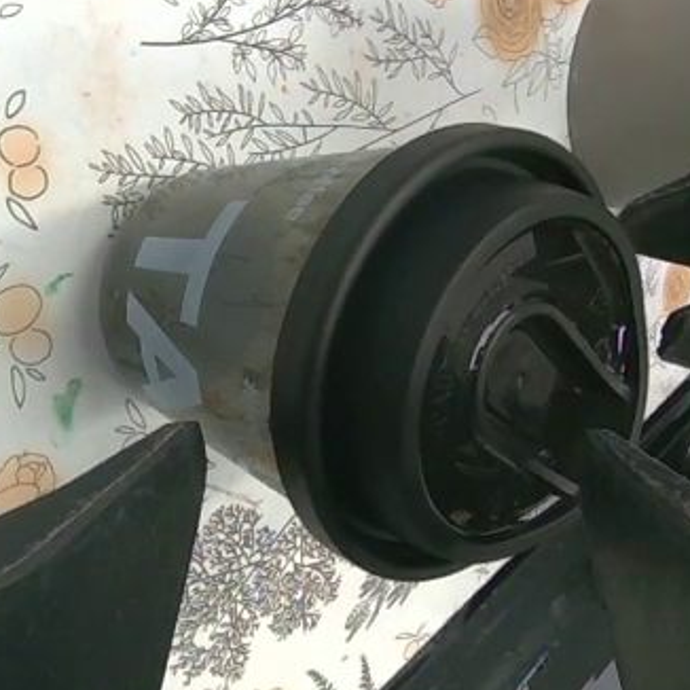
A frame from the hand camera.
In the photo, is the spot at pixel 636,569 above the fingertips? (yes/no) No
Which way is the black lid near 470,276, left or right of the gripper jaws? Right
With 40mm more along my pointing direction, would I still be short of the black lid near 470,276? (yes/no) No
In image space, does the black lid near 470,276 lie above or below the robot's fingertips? Above
